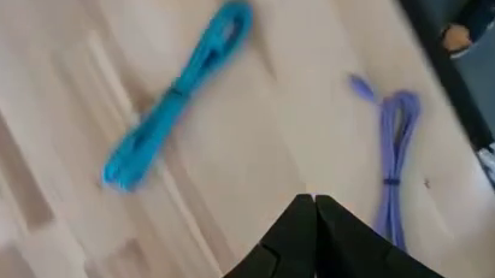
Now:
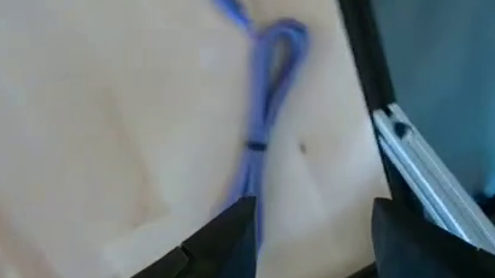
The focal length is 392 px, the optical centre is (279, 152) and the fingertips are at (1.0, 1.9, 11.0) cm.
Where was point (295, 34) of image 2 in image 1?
[409, 99]
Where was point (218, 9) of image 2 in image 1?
[352, 91]
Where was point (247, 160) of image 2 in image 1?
[387, 193]
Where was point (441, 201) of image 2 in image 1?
out of view
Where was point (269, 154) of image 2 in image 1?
[402, 189]
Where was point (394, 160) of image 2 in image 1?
out of view
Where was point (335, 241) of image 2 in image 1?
[469, 260]
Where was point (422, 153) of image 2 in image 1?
out of view
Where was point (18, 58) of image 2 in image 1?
[235, 138]
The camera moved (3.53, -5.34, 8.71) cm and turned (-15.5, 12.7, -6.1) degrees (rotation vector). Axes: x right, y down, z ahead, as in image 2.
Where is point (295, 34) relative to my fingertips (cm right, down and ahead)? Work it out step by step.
Same point in image 1: (409, 99)
Lens distortion: small
Corrected for the turn = (409, 99) rotated by (15.5, -12.7, 6.1) degrees = (334, 0)
Disparity in x = 334 − 295 = 39 px
Pixels from centre = 334 − 279 = 55 px
Depth = (focal length × move right − pixels from centre × move ahead) / disparity = (392 × 3.53 − 55 × 8.71) / 39 = (1383.76 − 479.05) / 39 = 904.71 / 39 = 23.2 cm
Right of the camera = (x − centre x) × depth / focal length = (295 − 279) × 23.2 / 392 = 0.9 cm
Down from the camera = (y − centre y) × depth / focal length = (34 − 152) × 23.2 / 392 = -7.0 cm
Offset = (right, down, depth) − fingertips = (0.9, -7.0, 23.2) − (1.0, 1.9, 11.0) = (-0.1, -8.9, 12.2) cm
Would closing now pinch that exact spot? no
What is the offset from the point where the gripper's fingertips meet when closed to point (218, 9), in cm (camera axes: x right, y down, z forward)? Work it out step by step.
Same point in image 1: (352, 91)
Lens distortion: small
Corrected for the turn = (352, 91) rotated by (15.5, -12.7, 6.1) degrees = (279, -19)
Disparity in x = 279 − 218 = 61 px
Pixels from centre = 279 − 279 = 0 px
Depth = (focal length × move right − pixels from centre × move ahead) / disparity = (392 × 3.53 − 0 × 8.71) / 61 = (1383.76 − 0) / 61 = 1383.76 / 61 = 22.7 cm
Right of the camera = (x − centre x) × depth / focal length = (218 − 279) × 22.7 / 392 = -3.5 cm
Down from the camera = (y − centre y) × depth / focal length = (9 − 152) × 22.7 / 392 = -8.3 cm
Offset = (right, down, depth) − fingertips = (-3.5, -8.3, 22.7) − (1.0, 1.9, 11.0) = (-4.5, -10.2, 11.7) cm
Would closing now pinch that exact spot? no
